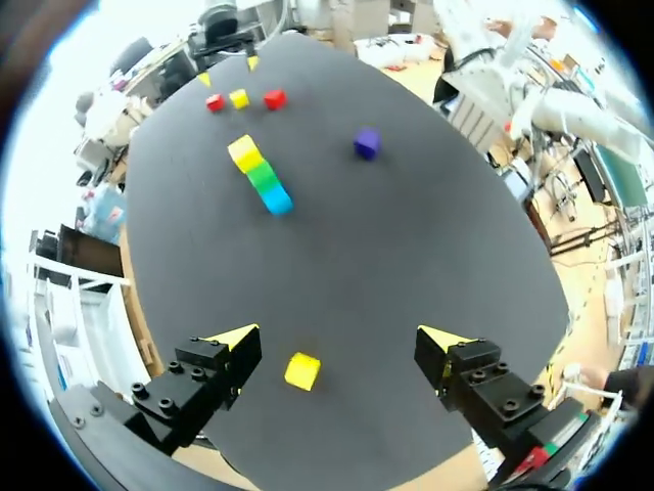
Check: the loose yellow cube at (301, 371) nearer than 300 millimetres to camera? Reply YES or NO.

YES

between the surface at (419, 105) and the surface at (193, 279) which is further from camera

the surface at (419, 105)

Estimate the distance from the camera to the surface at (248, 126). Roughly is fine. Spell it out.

three hundred thirty-eight millimetres

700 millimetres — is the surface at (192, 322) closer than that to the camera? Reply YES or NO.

YES

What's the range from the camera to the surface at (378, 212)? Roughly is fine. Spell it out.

two hundred eighty-two millimetres

